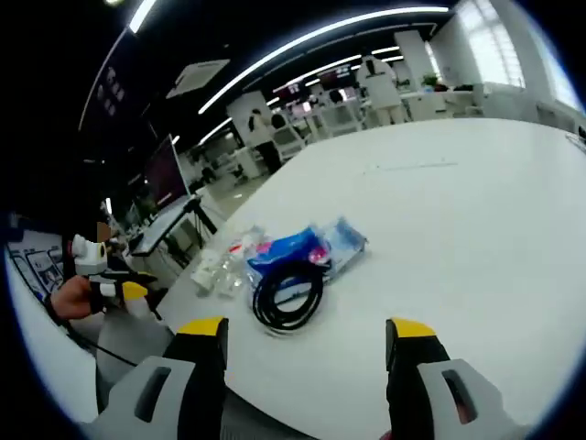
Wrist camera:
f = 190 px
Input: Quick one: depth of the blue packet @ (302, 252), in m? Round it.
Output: 0.32 m or so.
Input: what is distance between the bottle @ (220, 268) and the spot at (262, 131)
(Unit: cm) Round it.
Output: 308 cm
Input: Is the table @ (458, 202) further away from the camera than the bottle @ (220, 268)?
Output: No
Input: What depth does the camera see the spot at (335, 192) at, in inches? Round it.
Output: It's 20 in away.
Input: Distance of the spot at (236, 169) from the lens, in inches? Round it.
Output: Looks like 165 in.
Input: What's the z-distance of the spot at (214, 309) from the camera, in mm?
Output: That's 330 mm.
